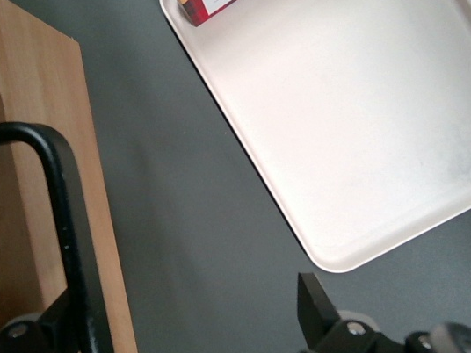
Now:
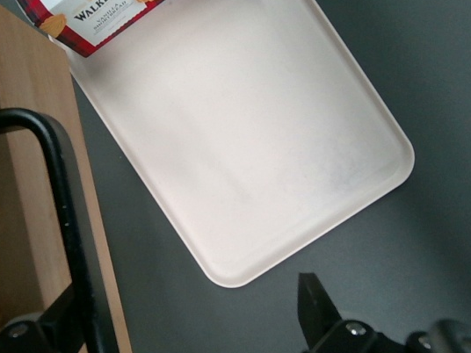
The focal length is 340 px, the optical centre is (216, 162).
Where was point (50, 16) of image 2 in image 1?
out of view
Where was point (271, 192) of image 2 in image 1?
[384, 178]
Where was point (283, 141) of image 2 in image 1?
[401, 125]
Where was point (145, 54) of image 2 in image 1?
[259, 26]
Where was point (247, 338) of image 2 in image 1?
hidden
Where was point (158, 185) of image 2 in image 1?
[264, 164]
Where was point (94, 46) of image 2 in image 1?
[208, 14]
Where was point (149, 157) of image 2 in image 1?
[257, 134]
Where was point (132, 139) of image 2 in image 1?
[240, 114]
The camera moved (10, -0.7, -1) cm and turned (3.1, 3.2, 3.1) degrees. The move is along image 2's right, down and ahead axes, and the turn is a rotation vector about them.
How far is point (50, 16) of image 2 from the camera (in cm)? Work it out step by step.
Same point in image 1: out of view, so can't triangulate
Estimated depth ~ 29.4 cm
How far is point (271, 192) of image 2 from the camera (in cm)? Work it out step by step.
Same point in image 1: (384, 178)
Lens distortion: small
Corrected for the turn = (384, 178) rotated by (-3.1, -3.2, -3.1) degrees = (363, 187)
Disparity in x = 363 - 271 = 92 px
Pixels from centre = 363 - 216 = 147 px
Depth = (focal length * move right - pixels from centre * move ahead) / disparity = (340 * 10 - 147 * (-1)) / 92 = (3400 - (-147)) / 92 = 3547 / 92 = 38.6 cm
